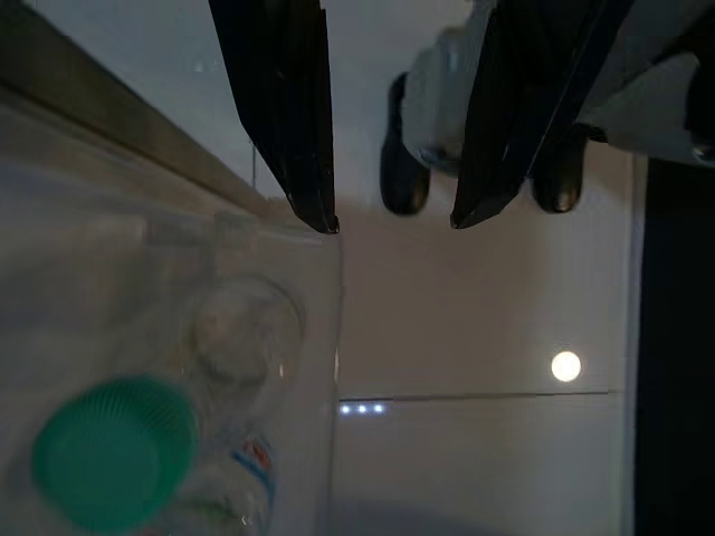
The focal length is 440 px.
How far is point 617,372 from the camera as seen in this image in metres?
0.69

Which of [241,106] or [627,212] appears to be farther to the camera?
[627,212]

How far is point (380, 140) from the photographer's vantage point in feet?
2.05

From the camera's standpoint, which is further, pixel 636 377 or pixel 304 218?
pixel 636 377

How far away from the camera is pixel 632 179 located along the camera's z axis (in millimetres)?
659

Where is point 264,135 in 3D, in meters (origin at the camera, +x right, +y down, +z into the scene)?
(-0.016, -0.025, 0.077)

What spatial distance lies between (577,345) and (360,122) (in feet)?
1.54

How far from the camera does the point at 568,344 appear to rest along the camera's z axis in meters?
0.68

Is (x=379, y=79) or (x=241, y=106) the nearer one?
(x=241, y=106)

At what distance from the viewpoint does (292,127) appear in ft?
0.25

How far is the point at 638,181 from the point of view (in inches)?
26.00

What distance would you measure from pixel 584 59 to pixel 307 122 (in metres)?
0.04

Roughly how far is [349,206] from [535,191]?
27.5 centimetres

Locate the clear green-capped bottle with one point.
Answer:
[113,462]

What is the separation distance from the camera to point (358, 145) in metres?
0.62

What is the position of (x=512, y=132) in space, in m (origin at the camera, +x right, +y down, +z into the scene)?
(0.027, -0.025, 0.077)

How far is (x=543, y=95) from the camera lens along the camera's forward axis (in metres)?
0.07
